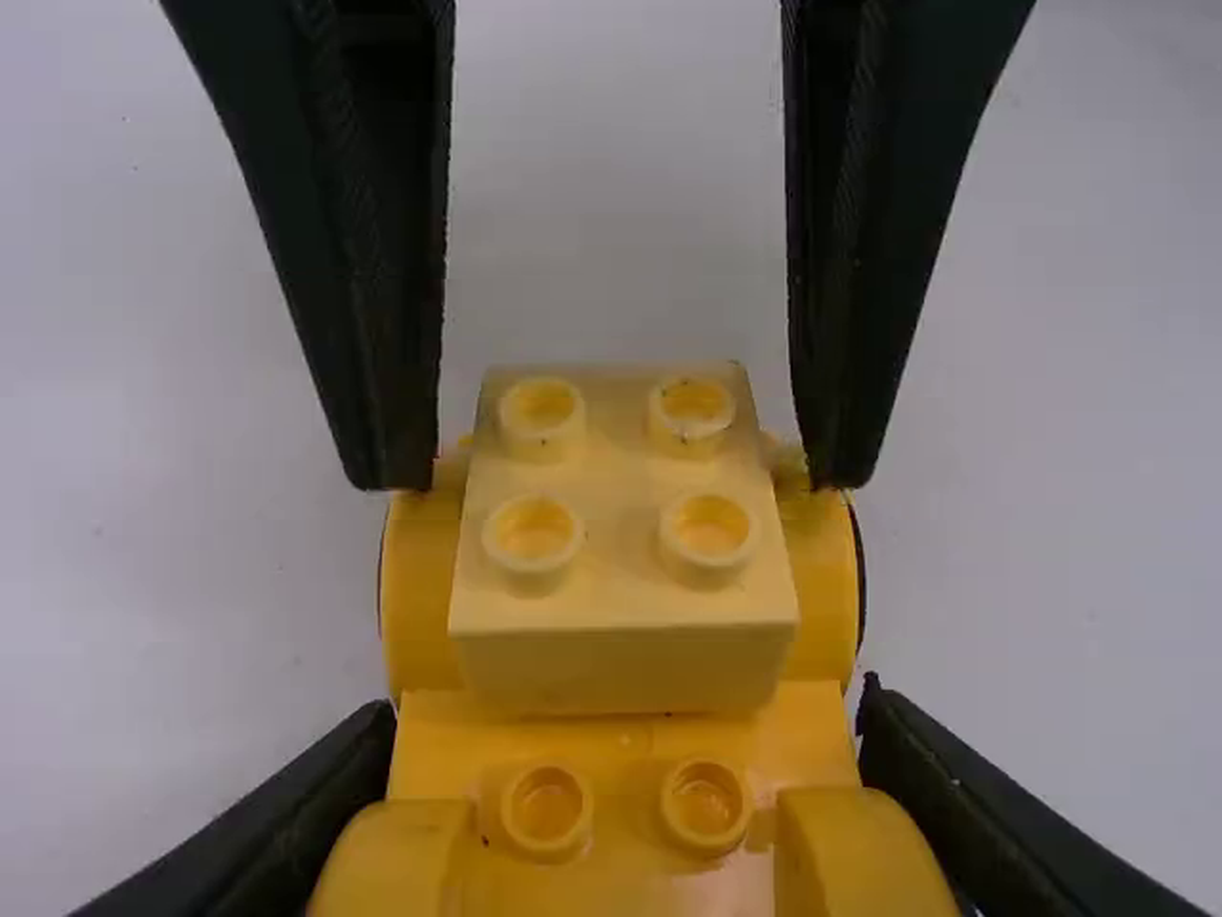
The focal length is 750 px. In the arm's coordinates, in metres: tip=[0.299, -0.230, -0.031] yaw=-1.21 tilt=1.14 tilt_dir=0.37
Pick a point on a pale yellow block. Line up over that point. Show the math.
Pale yellow block: at (623, 554)
Going straight down, the gripper lands at: (631, 736)
Offset right in the picture ≈ 0.000 m
Offset up in the picture ≈ 0.005 m
Picture right, in the arm's axes = (cos(yaw), sin(yaw)) = (cos(-1.21), sin(-1.21)) = (0.353, -0.936)
Picture up, in the arm's axes = (-sin(yaw), cos(yaw)) = (0.936, 0.353)
Move = offset right * picture right + offset up * picture up = 0.000 * (0.353, -0.936) + 0.005 * (0.936, 0.353) = (0.005, 0.002) m
Goal = tip + move = (0.299, -0.230) + (0.005, 0.002) = (0.304, -0.228) m
Length of the move = sqrt(0.005^2 + 0.002^2) = 0.005 m
Already lined up (within 0.02 m)? 0.005 < 0.02, so yes
